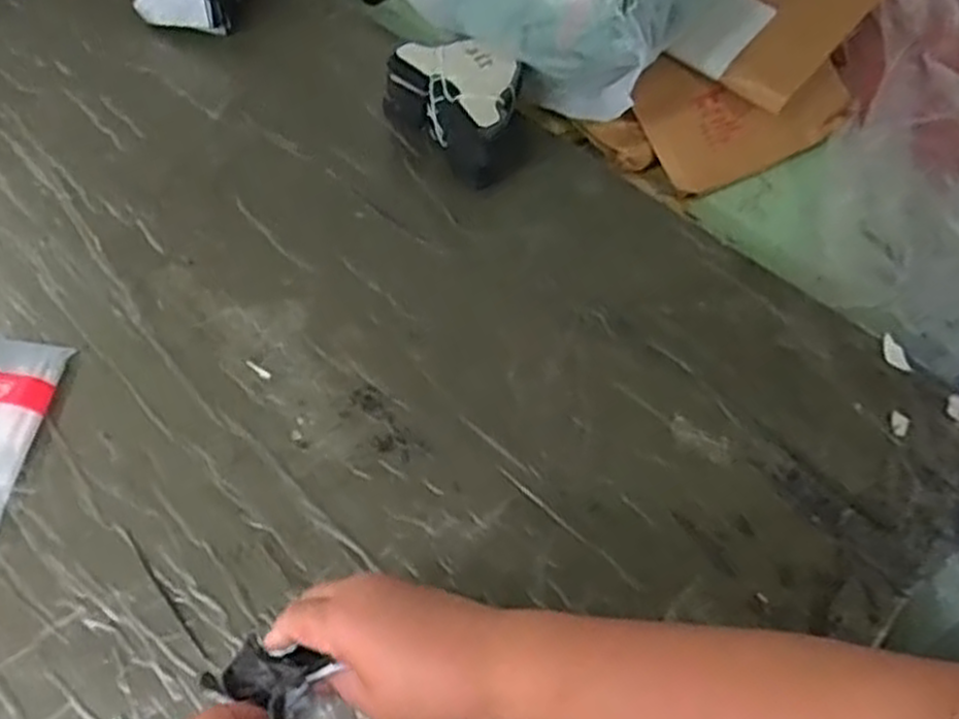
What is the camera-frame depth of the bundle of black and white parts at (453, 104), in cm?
77.5
